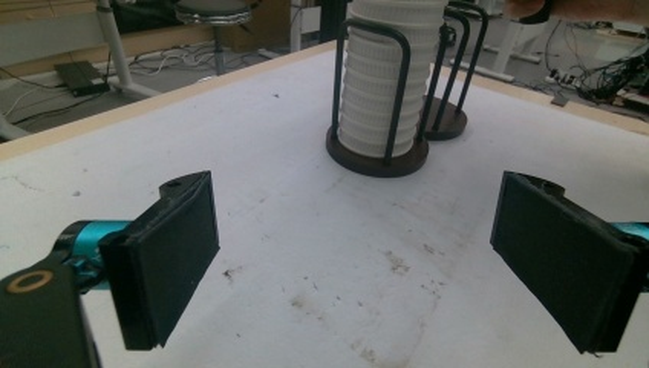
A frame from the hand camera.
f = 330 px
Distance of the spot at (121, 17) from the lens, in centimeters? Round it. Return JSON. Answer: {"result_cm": 217}
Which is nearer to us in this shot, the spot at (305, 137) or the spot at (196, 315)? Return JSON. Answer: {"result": "spot at (196, 315)"}
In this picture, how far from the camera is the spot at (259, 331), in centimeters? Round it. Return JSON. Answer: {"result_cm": 19}
